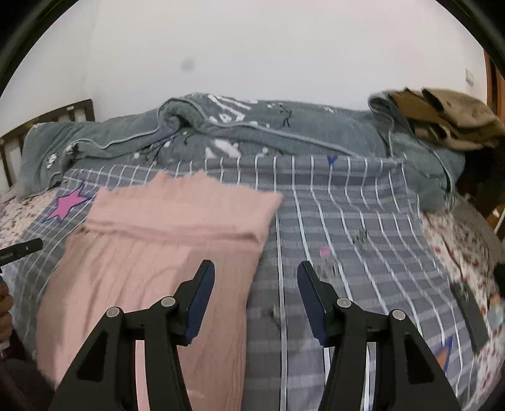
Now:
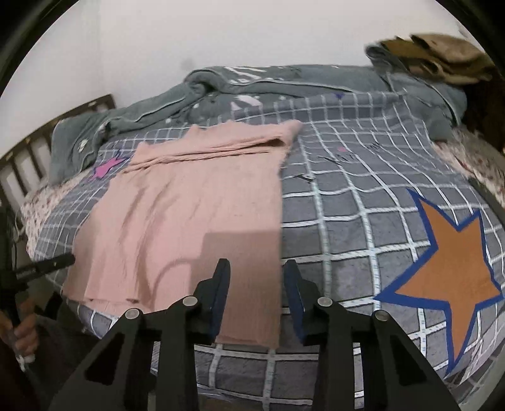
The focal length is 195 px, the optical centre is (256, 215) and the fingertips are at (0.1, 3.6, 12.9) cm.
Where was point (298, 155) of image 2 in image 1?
[272, 259]
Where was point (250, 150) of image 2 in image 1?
[217, 243]
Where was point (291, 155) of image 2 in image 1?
[264, 258]
